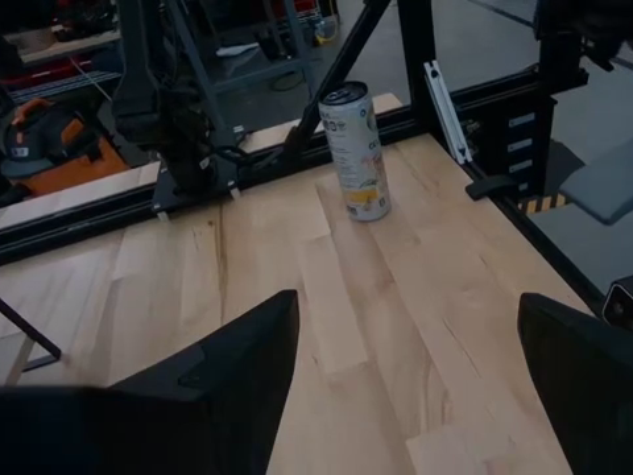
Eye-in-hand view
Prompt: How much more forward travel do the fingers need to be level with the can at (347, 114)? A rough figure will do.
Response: about 36 cm

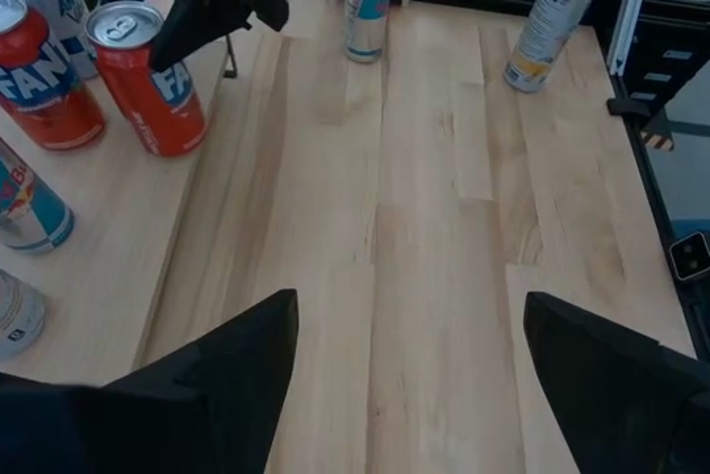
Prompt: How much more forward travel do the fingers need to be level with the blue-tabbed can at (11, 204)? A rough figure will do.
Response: about 19 cm

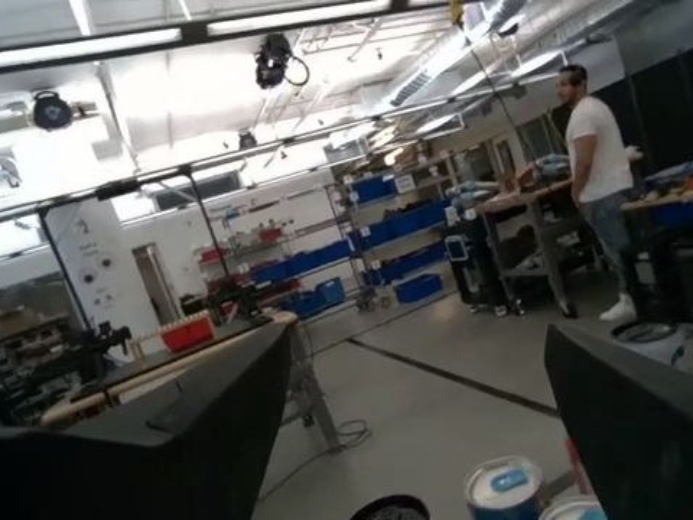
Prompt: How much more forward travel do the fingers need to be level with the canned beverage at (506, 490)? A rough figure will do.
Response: about 13 cm

